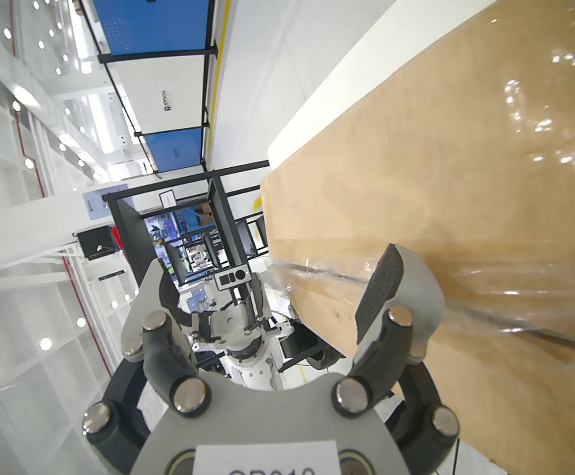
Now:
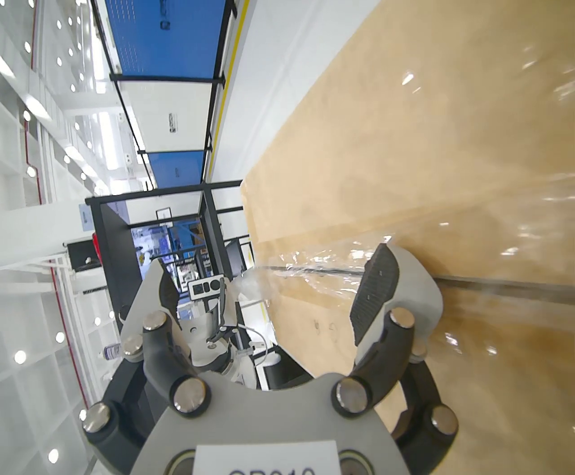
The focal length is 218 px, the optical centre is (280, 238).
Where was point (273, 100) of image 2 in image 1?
[271, 70]
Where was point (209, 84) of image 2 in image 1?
[201, 56]
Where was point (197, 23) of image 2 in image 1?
out of view
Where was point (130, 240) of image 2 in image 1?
[145, 229]
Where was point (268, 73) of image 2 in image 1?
[264, 41]
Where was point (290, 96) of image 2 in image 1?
[289, 66]
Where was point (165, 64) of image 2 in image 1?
[153, 38]
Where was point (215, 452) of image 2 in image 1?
on the gripper
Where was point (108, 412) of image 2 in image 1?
on the gripper
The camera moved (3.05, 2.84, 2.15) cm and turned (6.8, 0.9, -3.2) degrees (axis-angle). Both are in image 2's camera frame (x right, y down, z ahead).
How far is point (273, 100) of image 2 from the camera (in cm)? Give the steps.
Same point in image 1: (271, 70)
Lens distortion: too large to triangulate
Depth by eye: about 165.8 cm
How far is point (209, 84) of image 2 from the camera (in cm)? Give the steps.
Same point in image 1: (201, 56)
Lens distortion: too large to triangulate
Depth by eye: about 235.7 cm
